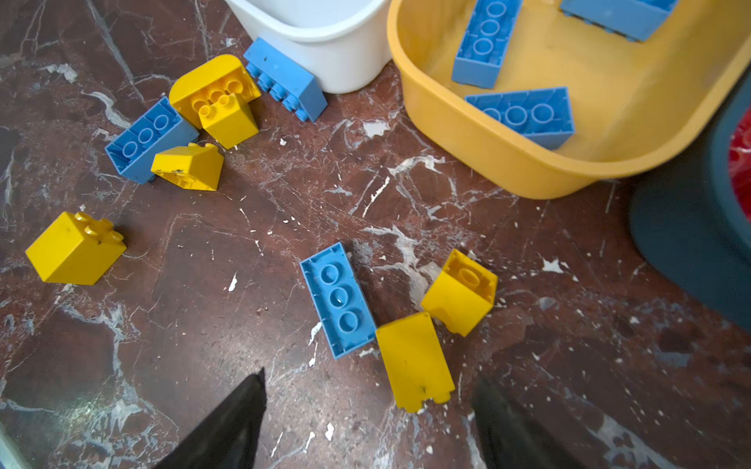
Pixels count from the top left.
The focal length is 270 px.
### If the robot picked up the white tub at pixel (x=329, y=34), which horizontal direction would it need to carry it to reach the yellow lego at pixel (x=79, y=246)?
Left

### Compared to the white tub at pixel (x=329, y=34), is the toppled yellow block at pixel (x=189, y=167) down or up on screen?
Down

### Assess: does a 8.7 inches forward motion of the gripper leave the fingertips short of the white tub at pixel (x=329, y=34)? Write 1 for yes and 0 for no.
0

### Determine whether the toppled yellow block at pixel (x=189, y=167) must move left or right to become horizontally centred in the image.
Right

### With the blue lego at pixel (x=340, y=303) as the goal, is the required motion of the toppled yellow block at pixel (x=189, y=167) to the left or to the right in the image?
Right

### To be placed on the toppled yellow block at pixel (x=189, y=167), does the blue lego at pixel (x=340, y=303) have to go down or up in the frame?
Up

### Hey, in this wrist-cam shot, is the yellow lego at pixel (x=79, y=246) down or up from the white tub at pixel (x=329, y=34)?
Down

